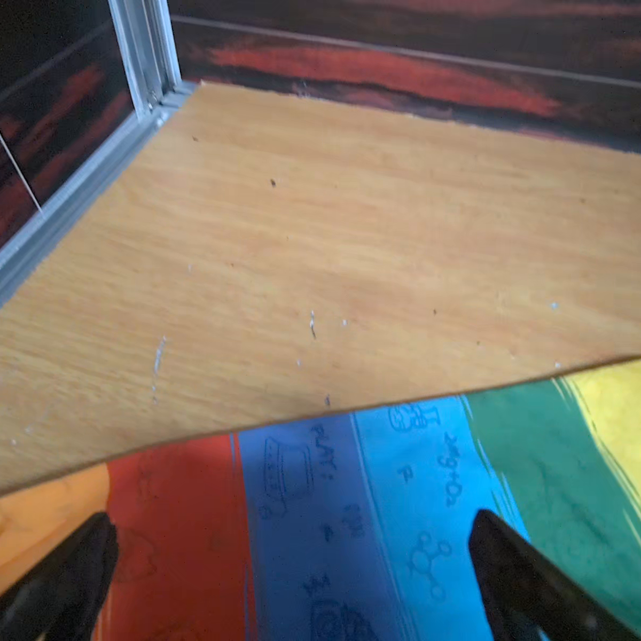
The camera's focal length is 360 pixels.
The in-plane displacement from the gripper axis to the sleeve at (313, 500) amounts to 1.5 cm right and 4.1 cm down.
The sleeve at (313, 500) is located 5.8 cm from the end effector's fingertips.
